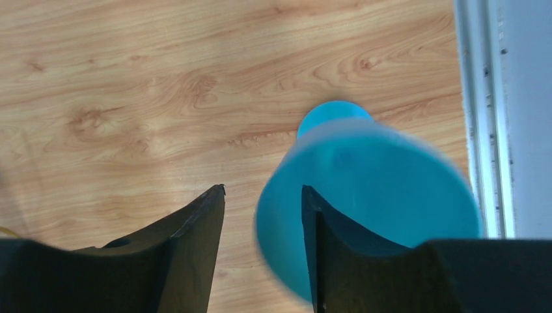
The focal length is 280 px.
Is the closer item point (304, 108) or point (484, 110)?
point (304, 108)

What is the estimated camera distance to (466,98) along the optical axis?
11.14 inches

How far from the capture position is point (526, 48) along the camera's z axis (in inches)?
10.33

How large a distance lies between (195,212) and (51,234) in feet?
0.969

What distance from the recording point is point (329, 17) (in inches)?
9.91

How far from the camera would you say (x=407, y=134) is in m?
0.264

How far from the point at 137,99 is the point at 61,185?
0.125 meters

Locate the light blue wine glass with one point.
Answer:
(377, 195)

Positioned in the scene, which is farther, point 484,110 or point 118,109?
point 484,110

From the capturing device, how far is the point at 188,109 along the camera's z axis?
271mm

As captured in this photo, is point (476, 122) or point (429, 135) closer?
point (429, 135)

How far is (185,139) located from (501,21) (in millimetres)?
341

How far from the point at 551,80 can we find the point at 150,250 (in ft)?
1.117

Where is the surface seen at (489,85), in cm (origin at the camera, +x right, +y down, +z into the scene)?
(23.4, -7.5, 29.9)

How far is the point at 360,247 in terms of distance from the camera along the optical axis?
0.229ft

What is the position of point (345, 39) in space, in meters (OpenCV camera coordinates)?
(0.066, -0.105, 0.254)

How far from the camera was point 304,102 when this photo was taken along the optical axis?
0.264m

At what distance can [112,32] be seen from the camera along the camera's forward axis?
263 mm
